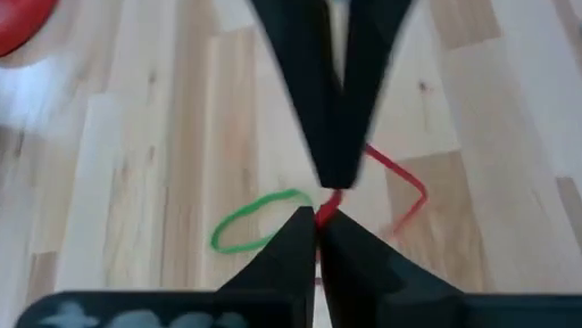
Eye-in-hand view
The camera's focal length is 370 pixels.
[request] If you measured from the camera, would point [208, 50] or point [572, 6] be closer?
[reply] point [572, 6]
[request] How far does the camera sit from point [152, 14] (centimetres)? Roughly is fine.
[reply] 37
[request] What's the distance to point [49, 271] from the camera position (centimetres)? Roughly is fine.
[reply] 29
